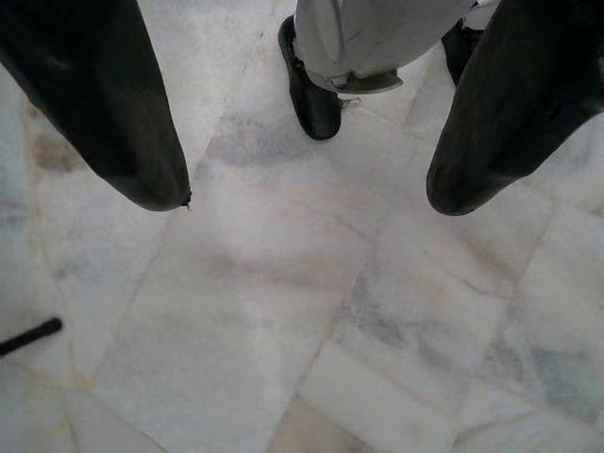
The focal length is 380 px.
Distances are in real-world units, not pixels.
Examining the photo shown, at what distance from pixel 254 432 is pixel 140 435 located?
191 millimetres

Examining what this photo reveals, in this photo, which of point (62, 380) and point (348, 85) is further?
point (62, 380)

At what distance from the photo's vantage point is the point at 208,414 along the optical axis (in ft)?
2.10

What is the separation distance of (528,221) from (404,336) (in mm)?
293

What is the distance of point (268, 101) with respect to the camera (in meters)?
0.60

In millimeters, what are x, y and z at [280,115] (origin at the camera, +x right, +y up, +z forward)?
(-35, 184, 608)

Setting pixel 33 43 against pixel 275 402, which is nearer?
pixel 33 43

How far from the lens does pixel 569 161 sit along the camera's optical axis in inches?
25.81

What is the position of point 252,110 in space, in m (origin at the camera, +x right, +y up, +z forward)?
(-0.080, 0.190, 0.604)

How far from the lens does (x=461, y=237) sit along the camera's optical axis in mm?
651

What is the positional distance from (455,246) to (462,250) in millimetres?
15

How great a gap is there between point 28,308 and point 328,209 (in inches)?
20.01

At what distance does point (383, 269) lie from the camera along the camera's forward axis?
2.112 feet

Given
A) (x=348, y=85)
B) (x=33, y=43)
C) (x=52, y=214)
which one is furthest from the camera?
(x=52, y=214)

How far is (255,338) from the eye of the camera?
63.6cm

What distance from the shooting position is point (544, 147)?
6.8cm

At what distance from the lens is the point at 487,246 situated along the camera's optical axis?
657 millimetres

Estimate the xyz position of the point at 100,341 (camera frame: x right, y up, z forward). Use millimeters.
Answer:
(-331, -180, 620)

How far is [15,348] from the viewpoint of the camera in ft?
1.81

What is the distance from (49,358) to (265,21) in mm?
641

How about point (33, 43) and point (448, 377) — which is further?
point (448, 377)

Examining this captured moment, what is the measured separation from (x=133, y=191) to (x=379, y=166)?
576 millimetres

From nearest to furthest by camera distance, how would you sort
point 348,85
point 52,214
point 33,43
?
point 33,43
point 348,85
point 52,214
